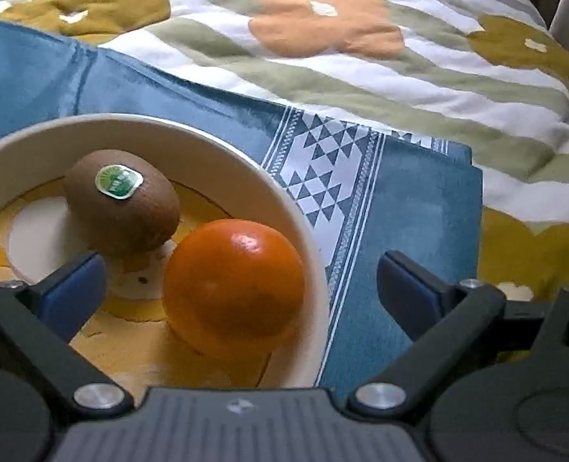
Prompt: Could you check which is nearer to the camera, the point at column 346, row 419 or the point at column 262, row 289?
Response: The point at column 346, row 419.

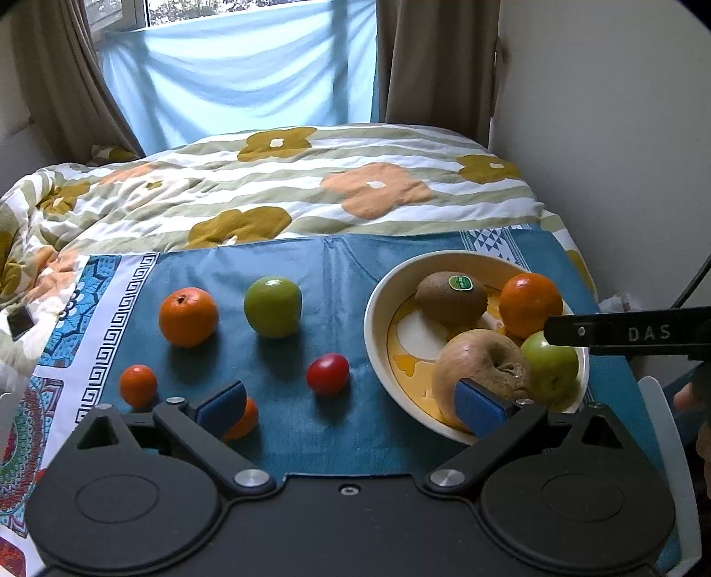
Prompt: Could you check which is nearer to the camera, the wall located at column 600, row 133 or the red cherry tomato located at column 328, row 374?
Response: The red cherry tomato.

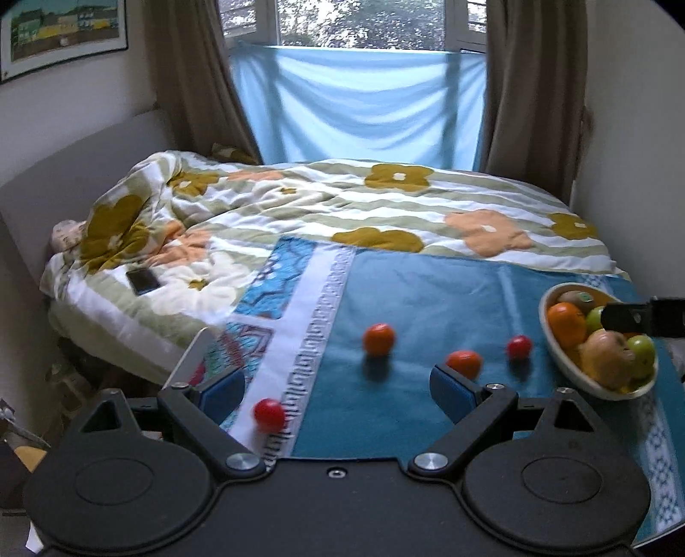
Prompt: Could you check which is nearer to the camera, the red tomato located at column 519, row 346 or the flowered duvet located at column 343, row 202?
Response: The red tomato.

